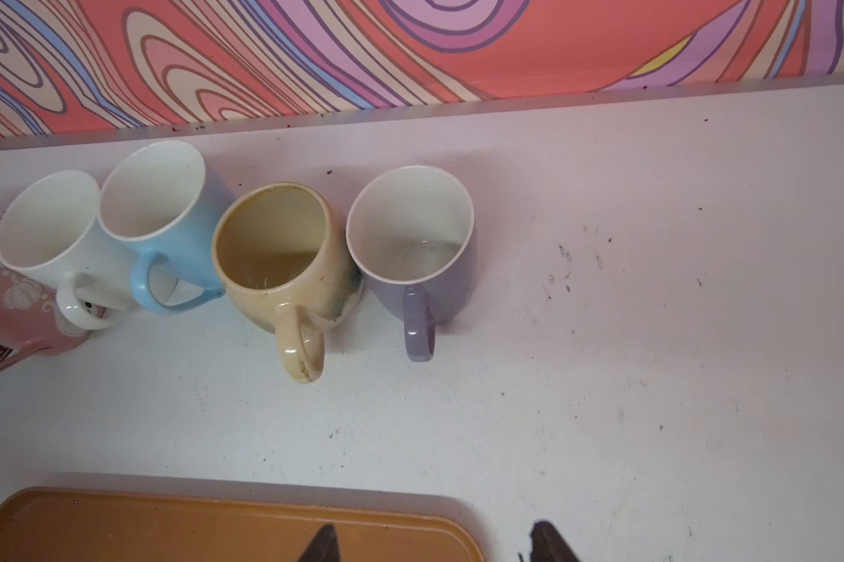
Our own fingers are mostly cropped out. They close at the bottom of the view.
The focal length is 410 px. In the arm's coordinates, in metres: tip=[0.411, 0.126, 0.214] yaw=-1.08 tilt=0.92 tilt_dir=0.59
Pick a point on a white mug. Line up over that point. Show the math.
White mug: at (54, 201)
Going straight down, the gripper lands at: (470, 534)
Gap right in the image ≈ -0.310 m
Gap up in the image ≈ 0.212 m
Image right, in the arm's axes = (cos(yaw), sin(yaw)) = (cos(-1.08), sin(-1.08)) = (0.471, -0.882)
Image up, in the arm's axes = (-sin(yaw), cos(yaw)) = (0.882, 0.471)
Move = gap right · image right + gap up · image up = -0.310 · (0.471, -0.882) + 0.212 · (0.882, 0.471) = (0.041, 0.373) m
Target = tip + move = (0.411, 0.126) + (0.041, 0.373) = (0.452, 0.499) m
Distance to move = √(0.041² + 0.373²) = 0.375 m
Lined up to begin with (within 0.02 m)? 0.375 ≥ 0.02, so no
